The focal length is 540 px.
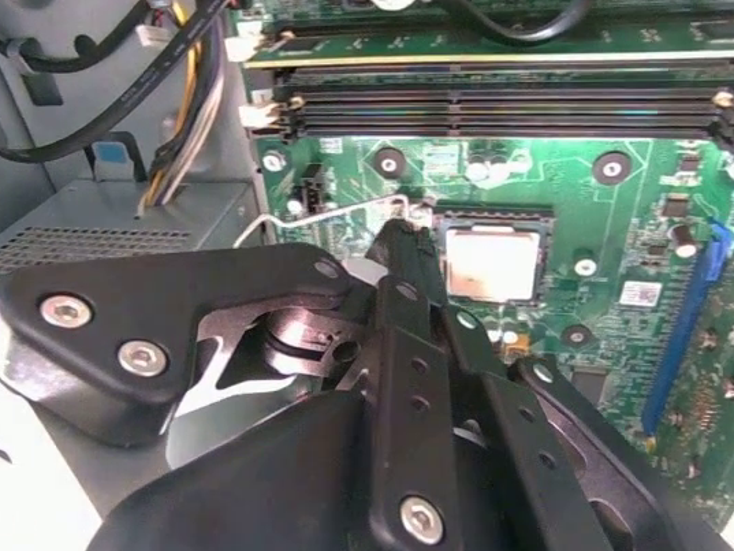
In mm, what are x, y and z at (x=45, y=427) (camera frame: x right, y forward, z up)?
(-41, 67, -19)

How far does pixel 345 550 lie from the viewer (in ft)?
0.205

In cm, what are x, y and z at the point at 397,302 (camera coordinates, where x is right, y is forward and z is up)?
(0.6, 11.3, -0.6)

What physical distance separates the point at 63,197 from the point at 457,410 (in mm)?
200

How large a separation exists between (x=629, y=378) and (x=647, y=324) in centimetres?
3.1

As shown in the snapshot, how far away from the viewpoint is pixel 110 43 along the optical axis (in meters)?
0.196

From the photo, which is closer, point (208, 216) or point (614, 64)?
point (614, 64)

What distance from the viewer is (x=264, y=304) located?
98mm

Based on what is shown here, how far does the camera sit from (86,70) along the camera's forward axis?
0.690 feet

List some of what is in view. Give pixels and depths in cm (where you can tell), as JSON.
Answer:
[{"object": "thin wire socket lever", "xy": [321, 218]}, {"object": "cpu", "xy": [488, 261], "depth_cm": 20.4}]

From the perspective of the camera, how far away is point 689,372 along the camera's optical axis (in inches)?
7.81

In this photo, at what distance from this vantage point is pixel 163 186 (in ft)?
0.665

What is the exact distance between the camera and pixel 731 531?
16.6 centimetres

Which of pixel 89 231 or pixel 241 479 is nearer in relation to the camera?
pixel 241 479

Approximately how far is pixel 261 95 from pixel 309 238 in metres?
0.065

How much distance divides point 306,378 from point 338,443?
38 mm

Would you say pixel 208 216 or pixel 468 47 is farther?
pixel 208 216

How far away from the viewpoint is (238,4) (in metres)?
0.163
